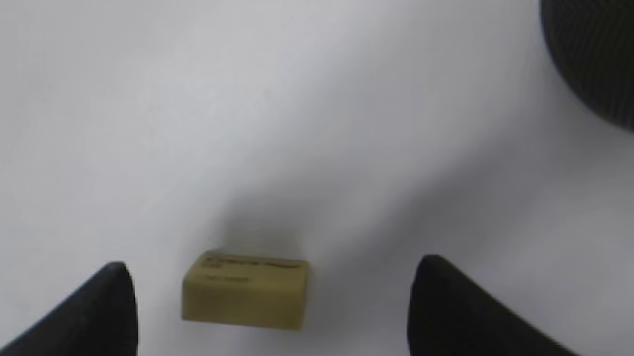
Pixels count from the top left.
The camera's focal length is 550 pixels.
the tan eraser at pixel x=231, y=290 lateral position vs fingertips: Left: 1cm
camera-to-tan eraser at pixel x=231, y=290 distance: 14cm
